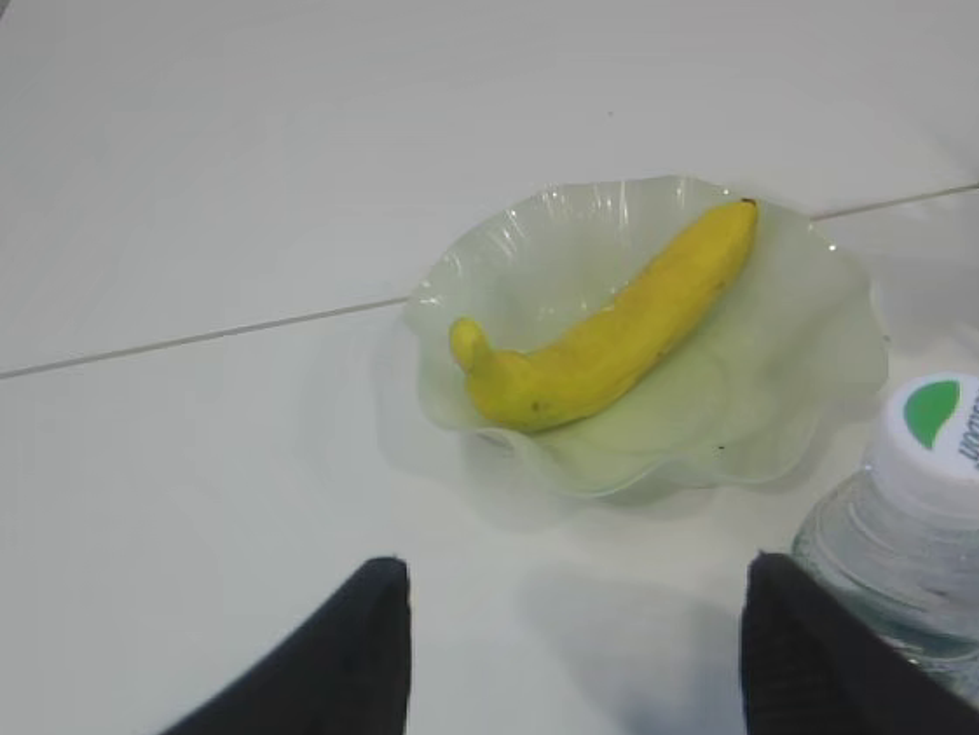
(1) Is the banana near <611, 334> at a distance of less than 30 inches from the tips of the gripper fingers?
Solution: Yes.
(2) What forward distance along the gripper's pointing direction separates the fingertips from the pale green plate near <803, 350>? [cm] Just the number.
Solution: 29.7
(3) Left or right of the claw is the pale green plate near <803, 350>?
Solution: right
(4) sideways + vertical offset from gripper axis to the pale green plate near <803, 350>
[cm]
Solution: right by 11.3, down by 5.5
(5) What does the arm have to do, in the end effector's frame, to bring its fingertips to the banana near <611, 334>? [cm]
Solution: right by 2.0, down by 4.7, forward by 29.5
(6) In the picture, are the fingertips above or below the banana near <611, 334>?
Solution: Below.
